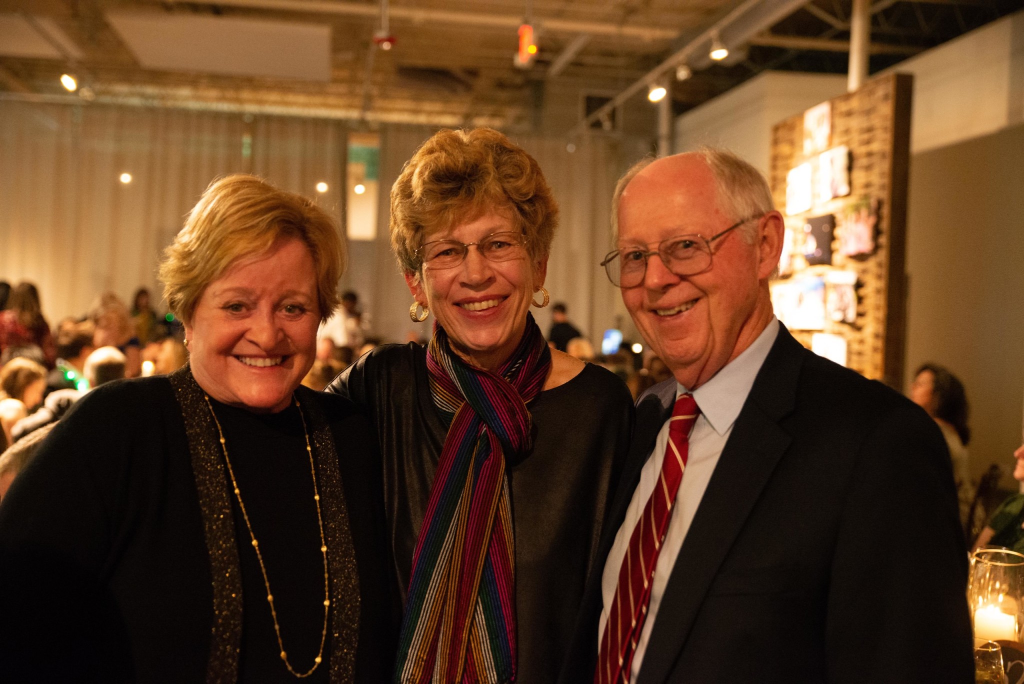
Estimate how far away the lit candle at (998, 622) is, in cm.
207.4
